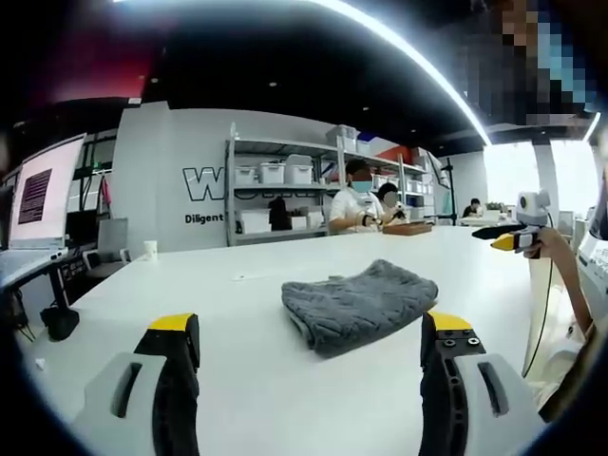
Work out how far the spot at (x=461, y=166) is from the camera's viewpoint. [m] 4.18 m
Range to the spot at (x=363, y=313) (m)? 0.25 m
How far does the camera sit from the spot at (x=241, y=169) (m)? 2.27 m
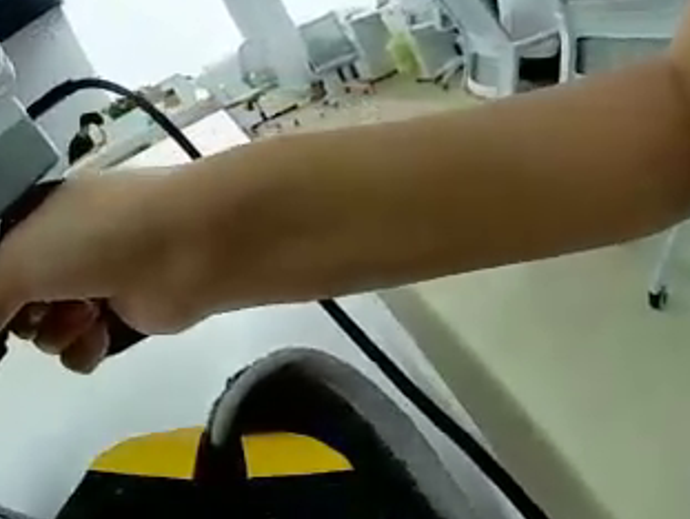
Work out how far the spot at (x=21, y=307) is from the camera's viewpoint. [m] 0.14 m
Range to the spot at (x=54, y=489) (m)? 0.17 m
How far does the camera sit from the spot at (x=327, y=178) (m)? 0.13 m
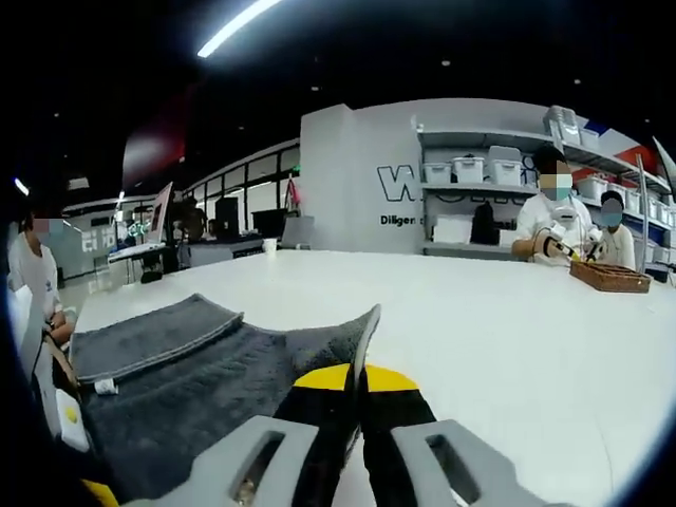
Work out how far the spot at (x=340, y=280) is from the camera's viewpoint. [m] 0.62 m
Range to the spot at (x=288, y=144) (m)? 3.77 m
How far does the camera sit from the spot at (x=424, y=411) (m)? 0.06 m
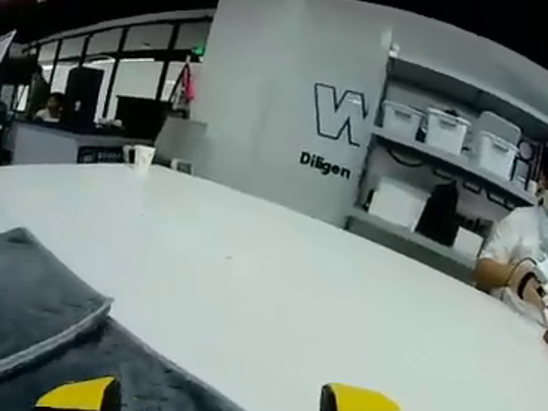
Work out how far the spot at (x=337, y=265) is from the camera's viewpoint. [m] 0.63 m
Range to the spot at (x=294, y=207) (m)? 2.86 m
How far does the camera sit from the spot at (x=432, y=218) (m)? 2.13 m
